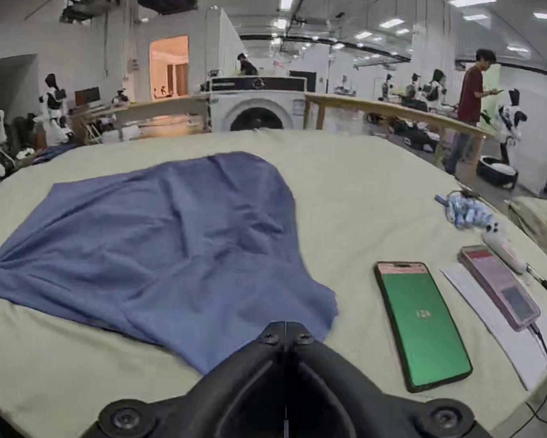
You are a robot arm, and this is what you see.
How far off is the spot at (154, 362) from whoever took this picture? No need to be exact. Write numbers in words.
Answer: six inches
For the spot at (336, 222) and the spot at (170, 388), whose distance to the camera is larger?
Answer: the spot at (336, 222)
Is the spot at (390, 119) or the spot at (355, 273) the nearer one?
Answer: the spot at (355, 273)
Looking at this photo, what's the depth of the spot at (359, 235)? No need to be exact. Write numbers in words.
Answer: thirteen inches
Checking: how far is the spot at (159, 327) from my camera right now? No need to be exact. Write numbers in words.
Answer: seven inches
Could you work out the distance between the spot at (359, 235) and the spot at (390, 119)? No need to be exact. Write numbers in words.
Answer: two hundred twenty-three inches
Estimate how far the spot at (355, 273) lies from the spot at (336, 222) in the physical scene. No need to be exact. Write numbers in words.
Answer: four inches
